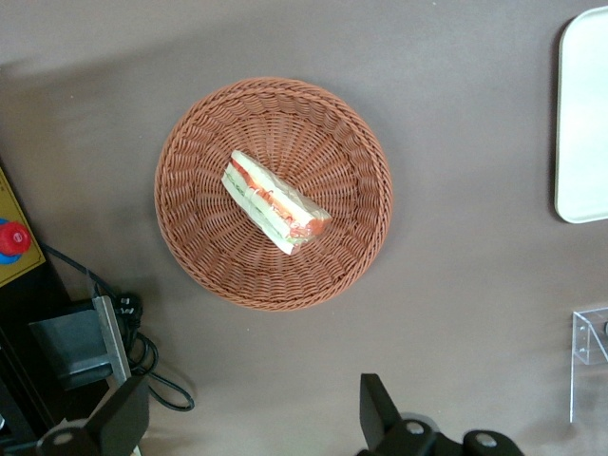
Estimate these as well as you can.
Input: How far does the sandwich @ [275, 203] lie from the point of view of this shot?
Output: Looks like 0.408 m.
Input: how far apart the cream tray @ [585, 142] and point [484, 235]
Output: About 0.172 m apart.
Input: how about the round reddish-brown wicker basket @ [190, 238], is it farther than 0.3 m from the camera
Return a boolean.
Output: true
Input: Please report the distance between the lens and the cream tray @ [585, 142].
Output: I'd estimate 0.483 m.
